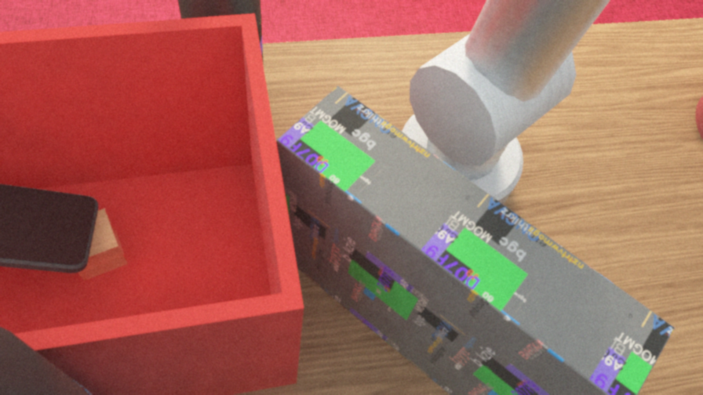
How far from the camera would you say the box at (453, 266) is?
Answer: approximately 33.7 cm
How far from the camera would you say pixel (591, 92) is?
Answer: approximately 62.4 cm
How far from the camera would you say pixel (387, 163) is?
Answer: approximately 36.5 cm
